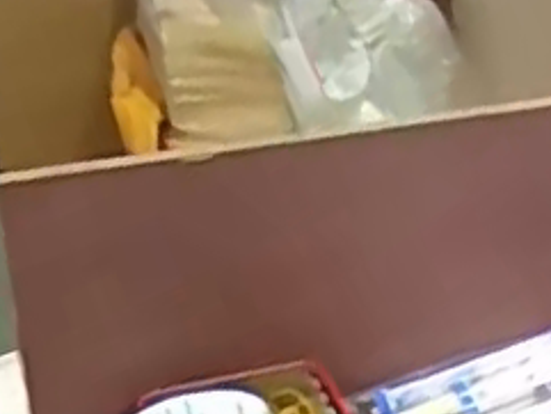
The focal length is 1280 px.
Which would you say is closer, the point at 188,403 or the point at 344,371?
the point at 188,403

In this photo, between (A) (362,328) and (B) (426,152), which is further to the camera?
(A) (362,328)

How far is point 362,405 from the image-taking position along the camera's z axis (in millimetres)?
671

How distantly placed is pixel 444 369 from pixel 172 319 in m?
0.148

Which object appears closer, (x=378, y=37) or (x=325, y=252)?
(x=325, y=252)

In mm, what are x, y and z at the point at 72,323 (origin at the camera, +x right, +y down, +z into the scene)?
(-102, 59, 658)

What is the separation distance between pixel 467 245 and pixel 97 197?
20.7 cm

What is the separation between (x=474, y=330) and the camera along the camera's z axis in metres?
0.719

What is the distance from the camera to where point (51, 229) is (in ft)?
1.973

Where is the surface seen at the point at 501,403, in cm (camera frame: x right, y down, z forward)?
(12.0, 10.4, 66.7)

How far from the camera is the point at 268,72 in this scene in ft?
5.778

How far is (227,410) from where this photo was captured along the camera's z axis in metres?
0.617

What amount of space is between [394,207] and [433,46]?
40.15 inches

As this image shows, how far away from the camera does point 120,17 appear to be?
2081mm

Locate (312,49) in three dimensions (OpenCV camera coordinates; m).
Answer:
(0.045, -0.190, 1.560)

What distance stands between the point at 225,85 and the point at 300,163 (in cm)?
119.4

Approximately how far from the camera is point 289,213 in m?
0.633

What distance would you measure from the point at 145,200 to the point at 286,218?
2.95 inches

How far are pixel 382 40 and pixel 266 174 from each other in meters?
1.021

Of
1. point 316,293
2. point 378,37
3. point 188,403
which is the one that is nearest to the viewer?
point 188,403

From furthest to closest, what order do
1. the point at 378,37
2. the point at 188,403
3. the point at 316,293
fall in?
the point at 378,37
the point at 316,293
the point at 188,403

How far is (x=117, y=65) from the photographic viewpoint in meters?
1.790

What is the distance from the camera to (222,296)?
667 millimetres
